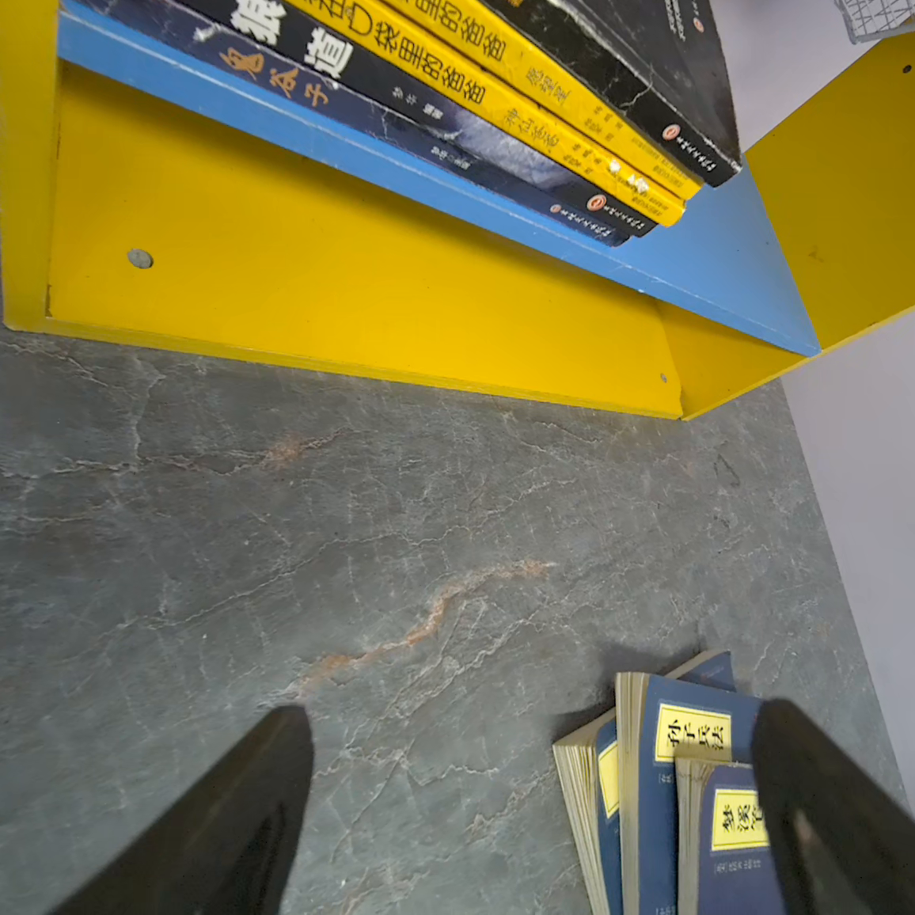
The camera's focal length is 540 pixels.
Question: Quick one: is the gripper right or left of the navy book located at 679,719 in the frame?
Answer: left

Question: To close up the space between the gripper and the fanned book located at 589,748, which way should the gripper move sideways?
Answer: right

